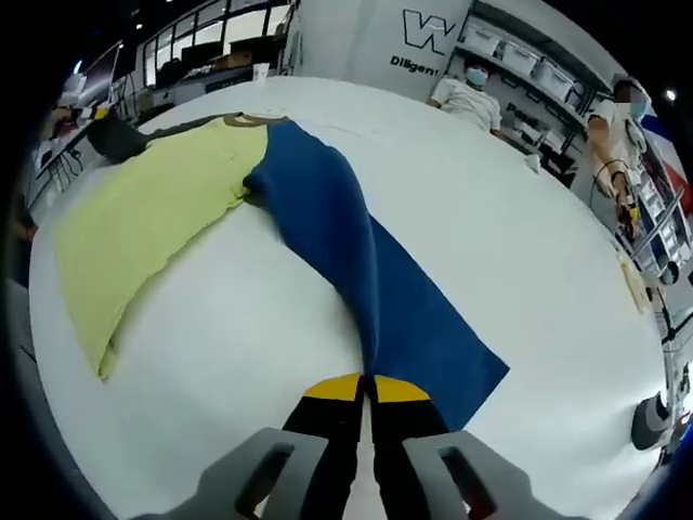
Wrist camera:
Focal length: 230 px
Query: does the spot at column 337, row 399 sit further than 40 mm away from the lens
True or false?
Result: True.
Query: From where this photo was taken, how far away is the spot at column 265, row 457 in millimeters? Answer in a sentence.
Result: The photo places the spot at column 265, row 457 at a depth of 47 mm.
Query: Any idea how far the spot at column 337, row 399 is from the spot at column 265, row 457 in millimeters? Answer in a sentence.
Result: The spot at column 337, row 399 and the spot at column 265, row 457 sit about 40 mm from each other.
Query: Report the depth value at the spot at column 266, row 450. [millimeters] Answer in a sentence.
Result: From the lens, the spot at column 266, row 450 is about 48 mm away.
Query: Measured from the camera, is the spot at column 285, row 442 farther than the spot at column 404, row 402? True or false?
Result: False.
Query: Please determine how far apart the spot at column 285, row 442 and the spot at column 266, row 450 are. [millimeters] Answer in a sentence.
Result: Going straight from the spot at column 285, row 442 to the spot at column 266, row 450 covers 6 mm.
